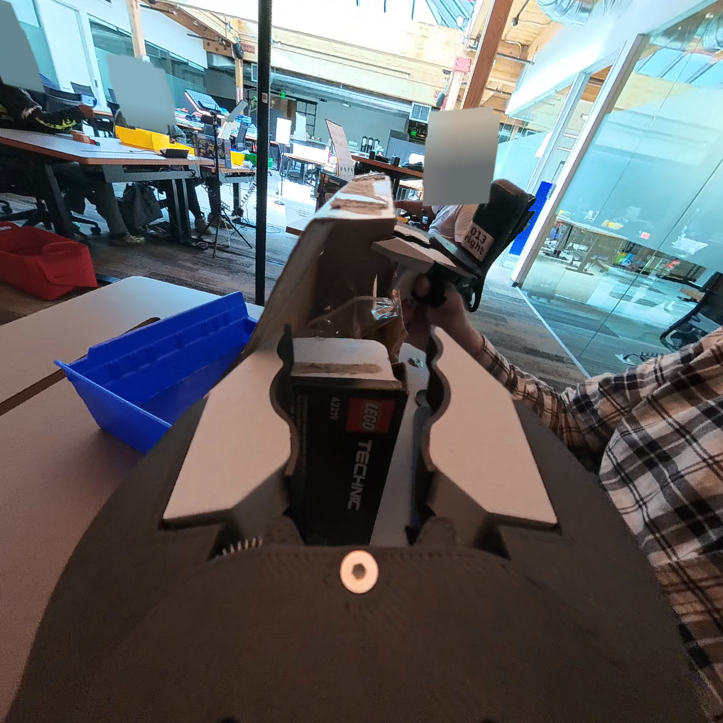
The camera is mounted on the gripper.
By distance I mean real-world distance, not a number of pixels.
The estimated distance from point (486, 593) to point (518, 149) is 6.46 meters.
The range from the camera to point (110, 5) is 4.76 meters.
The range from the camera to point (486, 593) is 0.05 meters.
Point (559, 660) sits 0.04 meters from the camera.
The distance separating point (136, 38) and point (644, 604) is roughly 7.98 meters.
